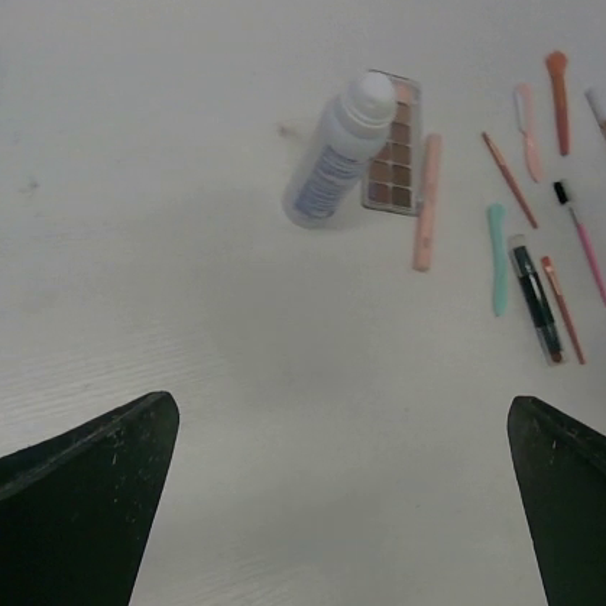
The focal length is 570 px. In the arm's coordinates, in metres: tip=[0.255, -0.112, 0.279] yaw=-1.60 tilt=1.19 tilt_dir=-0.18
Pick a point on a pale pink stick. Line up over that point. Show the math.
Pale pink stick: pixel (434, 142)
Where the gripper would land: (223, 464)
Offset right in the picture: about 0.162 m
Offset up in the picture: about 0.285 m
Picture right, in the arm's axes = (cos(yaw), sin(yaw)) = (cos(-1.60), sin(-1.60)) = (-0.029, -1.000)
Picture up, in the arm's axes = (-sin(yaw), cos(yaw)) = (1.000, -0.029)
Move = offset right * picture right + offset up * picture up = 0.162 * (-0.029, -1.000) + 0.285 * (1.000, -0.029) = (0.280, -0.170) m
Goal = tip + move = (0.255, -0.112) + (0.280, -0.170) = (0.535, -0.282) m
Length of the move = sqrt(0.280^2 + (-0.170)^2) = 0.328 m
Lined up already (within 0.02 m)? 0.328 >= 0.02, so no
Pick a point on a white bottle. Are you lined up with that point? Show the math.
White bottle: pixel (350, 135)
Where the gripper would land: (223, 464)
Offset right in the picture: about 0.045 m
Offset up in the picture: about 0.183 m
Picture right, in the arm's axes = (cos(yaw), sin(yaw)) = (cos(-1.60), sin(-1.60)) = (-0.029, -1.000)
Picture up, in the arm's axes = (-sin(yaw), cos(yaw)) = (1.000, -0.029)
Move = offset right * picture right + offset up * picture up = 0.045 * (-0.029, -1.000) + 0.183 * (1.000, -0.029) = (0.182, -0.050) m
Goal = tip + move = (0.255, -0.112) + (0.182, -0.050) = (0.437, -0.162) m
Length of the move = sqrt(0.182^2 + (-0.050)^2) = 0.189 m
Lined up (within 0.02 m)? 0.189 >= 0.02, so no
